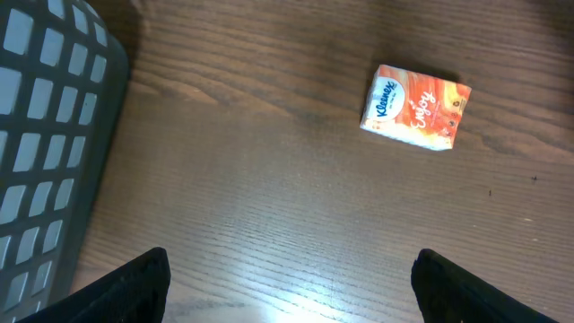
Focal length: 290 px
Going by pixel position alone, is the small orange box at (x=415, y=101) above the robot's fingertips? Yes.
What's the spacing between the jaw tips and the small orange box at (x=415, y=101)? 18.7 centimeters.
